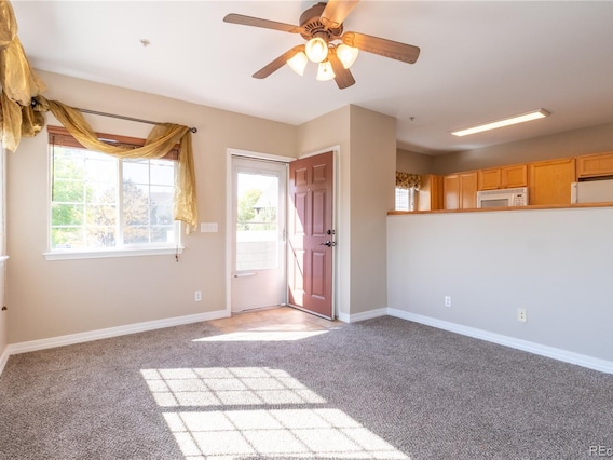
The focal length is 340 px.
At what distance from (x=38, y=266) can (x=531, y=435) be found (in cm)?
405

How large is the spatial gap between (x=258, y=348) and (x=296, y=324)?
2.77 feet

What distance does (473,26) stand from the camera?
2.46 meters

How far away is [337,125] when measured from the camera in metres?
4.22

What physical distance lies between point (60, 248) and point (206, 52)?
2.32 m

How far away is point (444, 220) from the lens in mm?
3811

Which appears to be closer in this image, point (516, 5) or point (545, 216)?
point (516, 5)

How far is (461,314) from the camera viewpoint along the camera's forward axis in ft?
11.9

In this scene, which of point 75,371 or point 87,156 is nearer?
point 75,371

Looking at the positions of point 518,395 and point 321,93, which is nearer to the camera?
point 518,395

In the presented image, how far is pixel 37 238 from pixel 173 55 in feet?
6.84

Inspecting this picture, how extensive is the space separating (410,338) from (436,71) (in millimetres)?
2630

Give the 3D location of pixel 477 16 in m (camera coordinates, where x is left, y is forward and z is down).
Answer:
(-1.20, 2.35, -1.50)

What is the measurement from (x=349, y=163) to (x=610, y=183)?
3.30m

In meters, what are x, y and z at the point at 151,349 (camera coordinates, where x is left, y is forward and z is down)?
(1.44, 3.18, 1.11)

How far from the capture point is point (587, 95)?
3639mm

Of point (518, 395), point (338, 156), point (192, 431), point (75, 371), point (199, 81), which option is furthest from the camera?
point (338, 156)

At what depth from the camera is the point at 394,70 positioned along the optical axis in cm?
317

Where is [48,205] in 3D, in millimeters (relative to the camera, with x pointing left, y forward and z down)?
(2430, 3241, -228)

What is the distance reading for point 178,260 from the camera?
394cm

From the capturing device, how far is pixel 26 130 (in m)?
3.05

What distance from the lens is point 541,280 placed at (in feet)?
9.95

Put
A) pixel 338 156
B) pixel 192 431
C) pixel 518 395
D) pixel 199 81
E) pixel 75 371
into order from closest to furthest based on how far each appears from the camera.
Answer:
pixel 192 431, pixel 518 395, pixel 75 371, pixel 199 81, pixel 338 156
